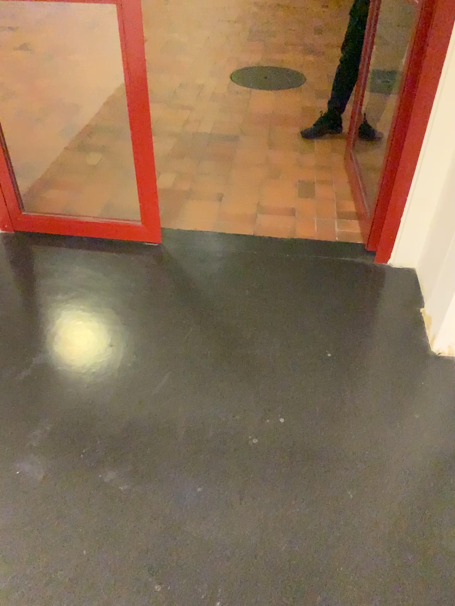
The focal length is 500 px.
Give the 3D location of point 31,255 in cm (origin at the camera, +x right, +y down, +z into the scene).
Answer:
(-92, -19, 237)

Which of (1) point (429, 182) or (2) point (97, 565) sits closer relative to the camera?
(2) point (97, 565)

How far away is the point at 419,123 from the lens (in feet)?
6.19

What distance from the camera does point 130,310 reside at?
208 cm

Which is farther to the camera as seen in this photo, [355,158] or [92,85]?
[92,85]

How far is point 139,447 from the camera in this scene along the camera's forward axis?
1.57 meters

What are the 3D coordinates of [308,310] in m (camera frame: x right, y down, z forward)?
(0.34, 0.06, 2.09)

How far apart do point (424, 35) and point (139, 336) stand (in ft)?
4.95

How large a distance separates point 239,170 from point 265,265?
0.96 metres

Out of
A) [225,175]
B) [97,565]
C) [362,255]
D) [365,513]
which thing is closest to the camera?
[97,565]

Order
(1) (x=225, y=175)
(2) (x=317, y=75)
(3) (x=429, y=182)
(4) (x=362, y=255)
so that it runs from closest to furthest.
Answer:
(3) (x=429, y=182)
(4) (x=362, y=255)
(1) (x=225, y=175)
(2) (x=317, y=75)

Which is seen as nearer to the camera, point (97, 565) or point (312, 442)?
point (97, 565)

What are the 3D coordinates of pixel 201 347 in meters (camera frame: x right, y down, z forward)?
(-0.10, 0.20, 1.92)

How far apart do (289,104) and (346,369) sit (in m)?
2.80

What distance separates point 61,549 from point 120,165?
230 cm

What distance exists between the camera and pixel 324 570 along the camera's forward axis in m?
1.30

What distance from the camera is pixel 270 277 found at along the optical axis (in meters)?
2.26

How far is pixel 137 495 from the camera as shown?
1450 mm

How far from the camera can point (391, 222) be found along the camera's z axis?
218cm

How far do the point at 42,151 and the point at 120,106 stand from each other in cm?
116

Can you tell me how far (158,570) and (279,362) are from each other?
0.82 meters

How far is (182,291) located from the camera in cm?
217

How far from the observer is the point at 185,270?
90.0 inches
